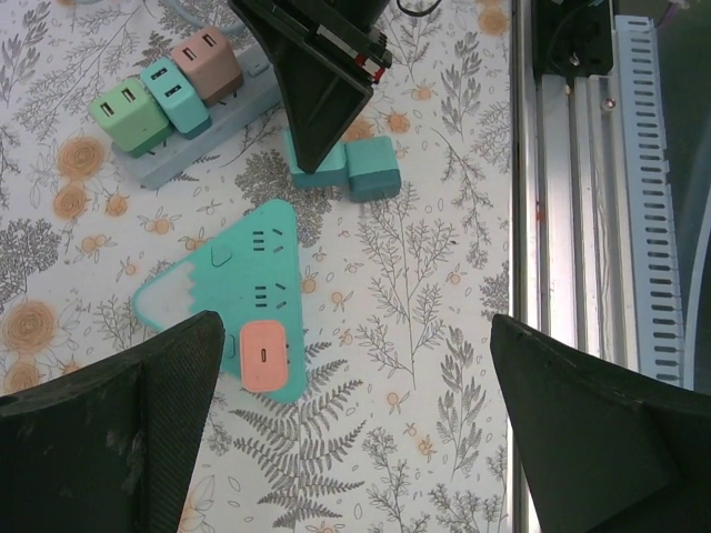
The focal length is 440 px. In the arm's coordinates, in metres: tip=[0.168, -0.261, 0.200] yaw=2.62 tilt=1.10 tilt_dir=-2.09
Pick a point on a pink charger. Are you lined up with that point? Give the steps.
Pink charger: pixel (203, 56)
Where the gripper would land, going straight down: (358, 347)
Offset right in the image: about -0.111 m
Offset up in the image: about 0.205 m
Image right, in the arm's axes = (cos(yaw), sin(yaw)) = (cos(2.62), sin(2.62)) = (-0.867, 0.498)
Image up, in the arm's axes = (-sin(yaw), cos(yaw)) = (-0.498, -0.867)
Move = offset right * image right + offset up * image up = -0.111 * (-0.867, 0.498) + 0.205 * (-0.498, -0.867) = (-0.006, -0.233) m
New position = tip + move = (0.168, -0.261) + (-0.006, -0.233) = (0.162, -0.494) m
Distance to move = sqrt((-0.006)^2 + (-0.233)^2) = 0.233 m
Lined up (within 0.02 m)? 0.233 >= 0.02, so no
